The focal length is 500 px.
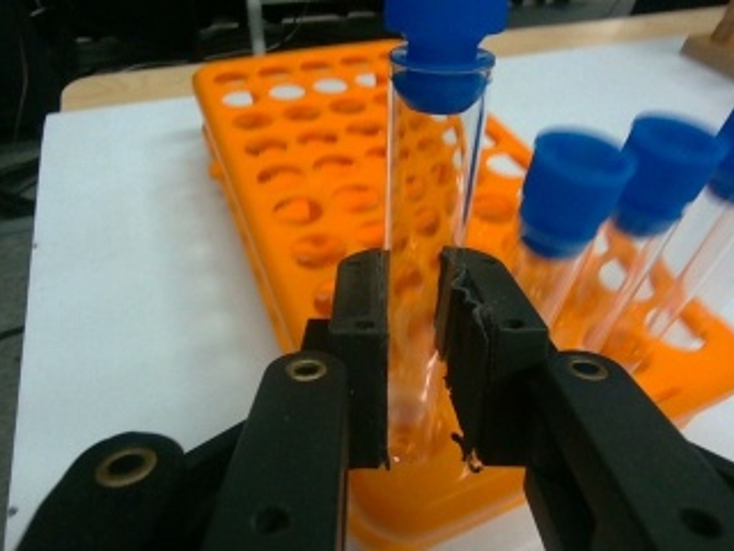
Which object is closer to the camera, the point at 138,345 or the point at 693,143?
the point at 693,143

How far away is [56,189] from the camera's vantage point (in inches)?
10.18

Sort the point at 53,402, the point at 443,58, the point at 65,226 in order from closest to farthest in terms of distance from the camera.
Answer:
the point at 443,58
the point at 53,402
the point at 65,226

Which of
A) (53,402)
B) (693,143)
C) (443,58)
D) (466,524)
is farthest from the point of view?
(53,402)

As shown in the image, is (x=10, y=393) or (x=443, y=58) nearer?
(x=443, y=58)

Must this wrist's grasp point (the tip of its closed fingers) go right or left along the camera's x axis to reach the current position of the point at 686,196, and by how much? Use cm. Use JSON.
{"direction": "right", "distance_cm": 4.7}

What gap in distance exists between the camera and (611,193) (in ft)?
0.257

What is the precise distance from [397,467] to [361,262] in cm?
5.1

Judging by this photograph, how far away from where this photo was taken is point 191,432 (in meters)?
0.170

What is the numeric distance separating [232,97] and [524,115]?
0.198 metres

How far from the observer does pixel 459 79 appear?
6.1cm

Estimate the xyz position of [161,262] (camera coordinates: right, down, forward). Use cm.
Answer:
(-9.3, -0.6, 22.5)

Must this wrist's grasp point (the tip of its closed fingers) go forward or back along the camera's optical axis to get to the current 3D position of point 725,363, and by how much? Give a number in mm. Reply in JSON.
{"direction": "forward", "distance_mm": 27}

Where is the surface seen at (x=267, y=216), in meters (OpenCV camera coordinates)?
(-0.035, -0.021, 0.177)

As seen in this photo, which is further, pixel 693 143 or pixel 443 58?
pixel 693 143

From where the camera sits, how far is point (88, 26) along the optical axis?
1.667m

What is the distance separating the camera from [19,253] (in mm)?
1095

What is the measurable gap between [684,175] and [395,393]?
6.3 cm

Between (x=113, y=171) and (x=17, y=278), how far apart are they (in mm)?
980

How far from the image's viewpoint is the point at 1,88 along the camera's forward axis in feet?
3.724

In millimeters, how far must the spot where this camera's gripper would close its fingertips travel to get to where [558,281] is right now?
36

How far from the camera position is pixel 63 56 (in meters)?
1.485

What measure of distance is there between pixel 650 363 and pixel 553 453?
3.38 inches

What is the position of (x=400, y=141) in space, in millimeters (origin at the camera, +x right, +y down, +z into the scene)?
(5, -18, 69)

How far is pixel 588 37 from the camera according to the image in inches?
19.47

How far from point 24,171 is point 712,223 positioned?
1.478 m

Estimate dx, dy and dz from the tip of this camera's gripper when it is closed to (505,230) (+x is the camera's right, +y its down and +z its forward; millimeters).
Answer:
(39, -24, 64)
